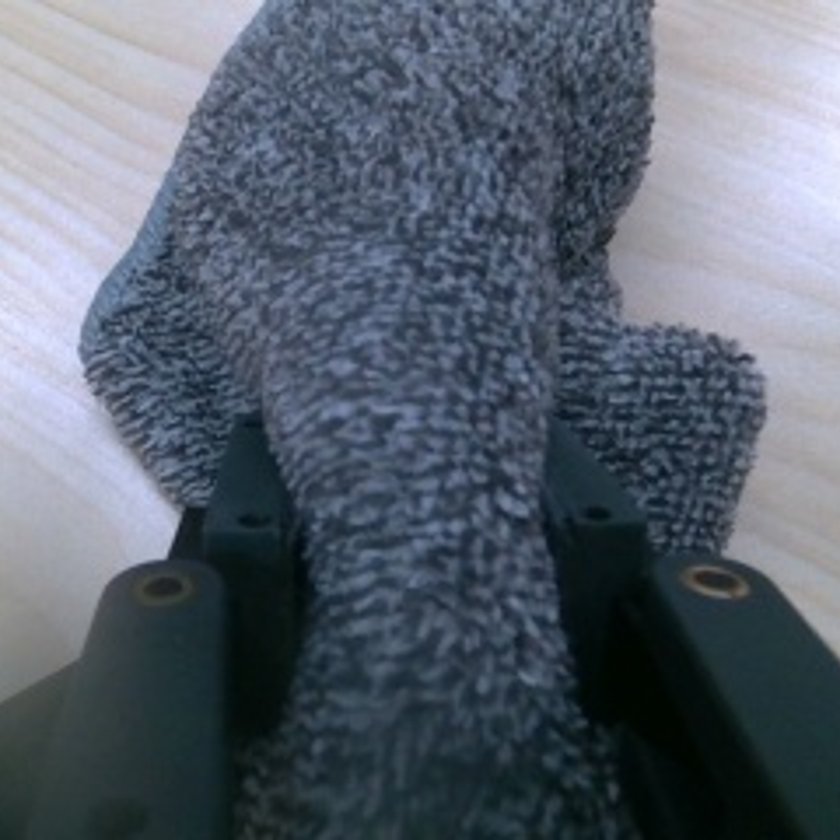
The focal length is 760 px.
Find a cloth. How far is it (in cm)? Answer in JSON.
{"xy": [407, 351], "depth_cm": 7.9}
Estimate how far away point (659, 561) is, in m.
0.074
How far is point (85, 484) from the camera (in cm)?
12.8
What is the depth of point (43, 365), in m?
0.137
